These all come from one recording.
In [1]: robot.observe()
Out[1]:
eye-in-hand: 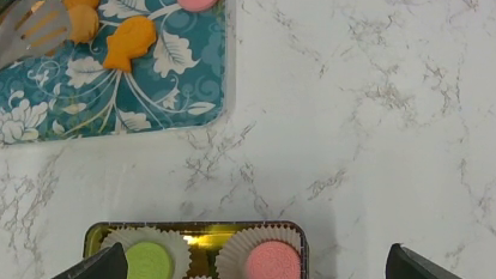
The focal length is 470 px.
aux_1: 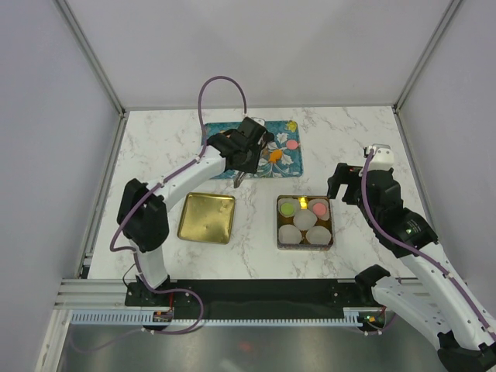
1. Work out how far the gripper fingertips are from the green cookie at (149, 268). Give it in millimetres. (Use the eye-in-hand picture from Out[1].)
256 millimeters
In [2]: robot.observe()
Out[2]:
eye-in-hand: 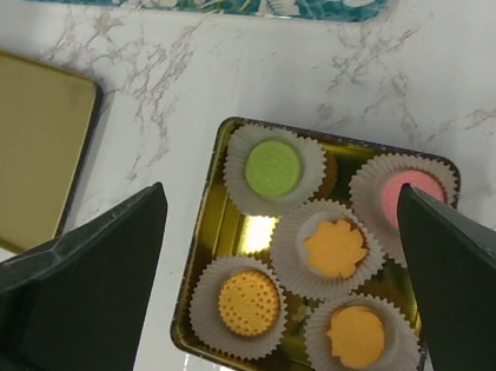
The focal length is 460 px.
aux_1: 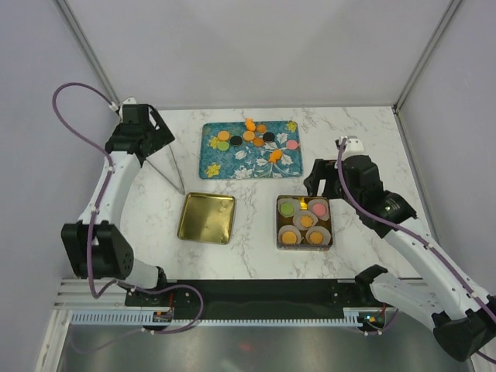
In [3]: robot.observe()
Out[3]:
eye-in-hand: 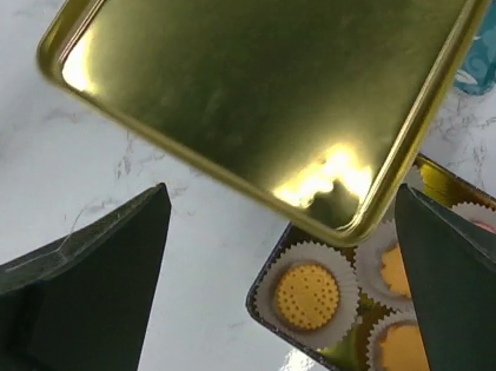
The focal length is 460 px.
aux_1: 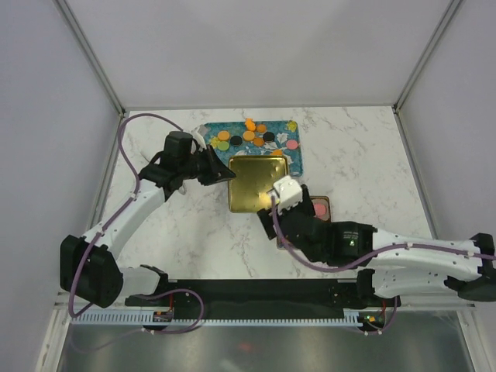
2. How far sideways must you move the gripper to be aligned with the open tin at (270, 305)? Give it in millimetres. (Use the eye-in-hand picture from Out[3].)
left by 9 millimeters
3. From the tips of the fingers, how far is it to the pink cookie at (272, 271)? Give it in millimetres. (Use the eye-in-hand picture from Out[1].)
223 millimeters
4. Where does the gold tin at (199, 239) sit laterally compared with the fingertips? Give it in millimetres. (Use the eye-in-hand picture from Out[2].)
left by 60 millimeters
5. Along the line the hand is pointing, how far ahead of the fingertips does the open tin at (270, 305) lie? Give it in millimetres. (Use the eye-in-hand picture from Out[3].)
46 millimeters
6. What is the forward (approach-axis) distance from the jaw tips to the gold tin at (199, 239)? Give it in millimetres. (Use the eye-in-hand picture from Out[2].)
78 millimeters
